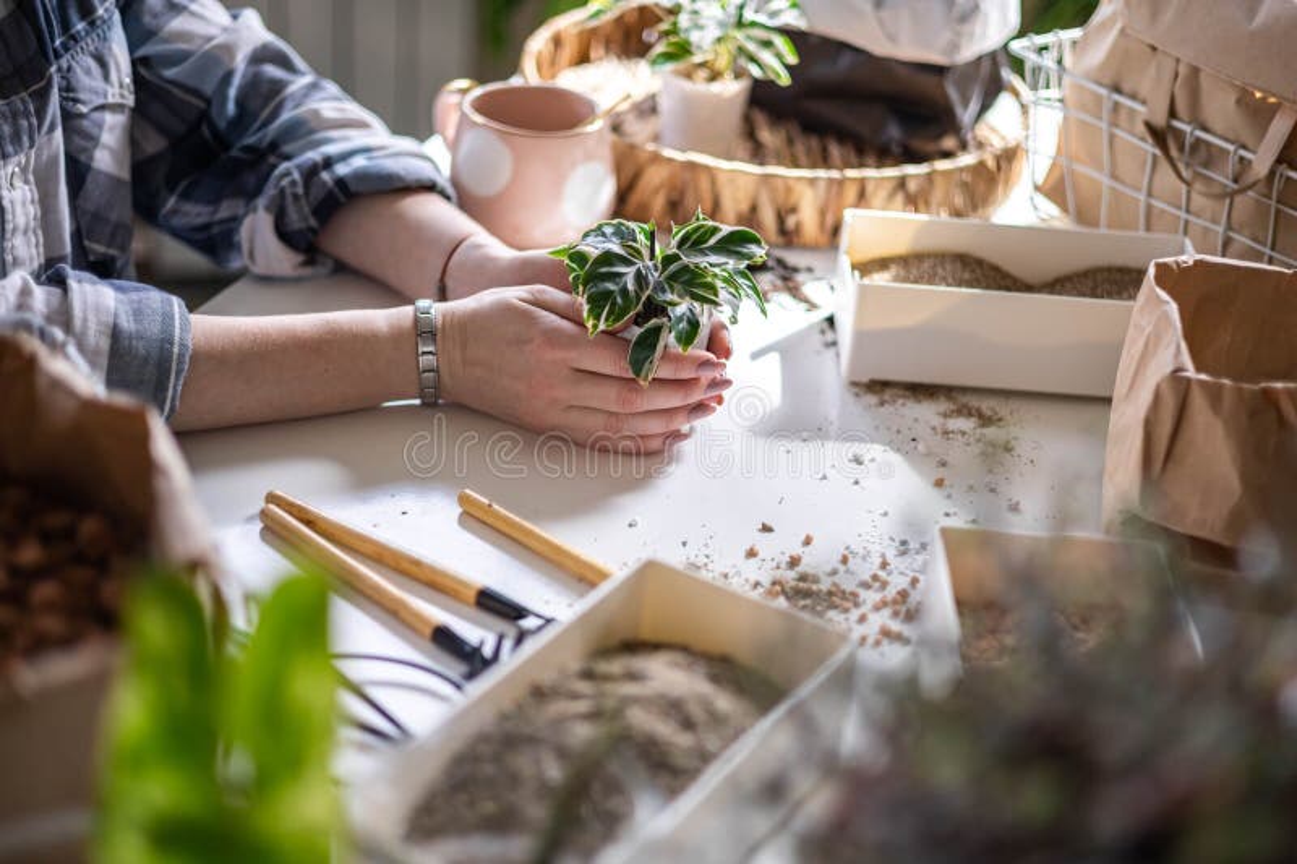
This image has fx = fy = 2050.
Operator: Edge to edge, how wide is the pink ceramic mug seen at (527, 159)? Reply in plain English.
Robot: The pink ceramic mug seen at (527, 159): about 0.11 m.
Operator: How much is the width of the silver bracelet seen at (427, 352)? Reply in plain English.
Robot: 0.01 m wide.
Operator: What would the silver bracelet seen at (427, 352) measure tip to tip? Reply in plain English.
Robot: It measures roughly 0.06 m.
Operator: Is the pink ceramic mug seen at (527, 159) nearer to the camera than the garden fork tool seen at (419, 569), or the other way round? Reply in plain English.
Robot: The garden fork tool is in front.
